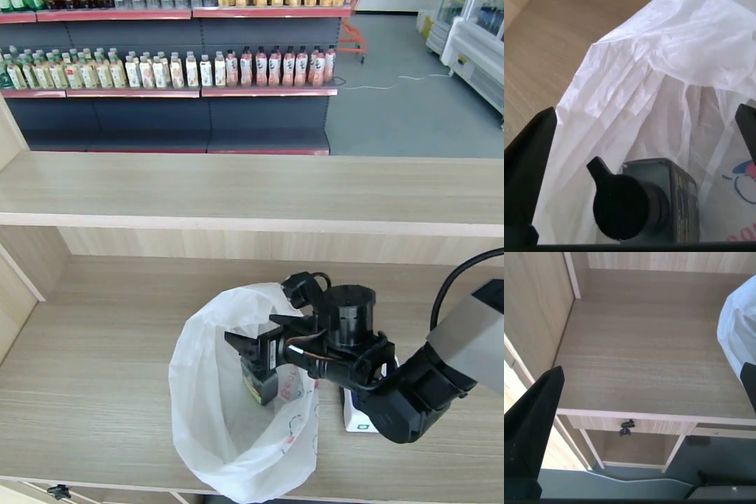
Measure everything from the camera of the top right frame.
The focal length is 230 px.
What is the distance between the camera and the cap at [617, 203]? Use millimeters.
about 107 millimetres

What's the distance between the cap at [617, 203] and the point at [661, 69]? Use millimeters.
about 155 millimetres

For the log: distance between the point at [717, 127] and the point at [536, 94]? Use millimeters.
about 276 millimetres

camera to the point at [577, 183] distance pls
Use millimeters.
about 249 millimetres

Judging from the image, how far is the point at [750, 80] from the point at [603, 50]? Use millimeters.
about 133 millimetres

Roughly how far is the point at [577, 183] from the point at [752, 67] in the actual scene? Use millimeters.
about 202 millimetres

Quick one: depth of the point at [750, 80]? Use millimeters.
about 202 millimetres

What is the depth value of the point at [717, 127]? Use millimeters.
about 227 millimetres

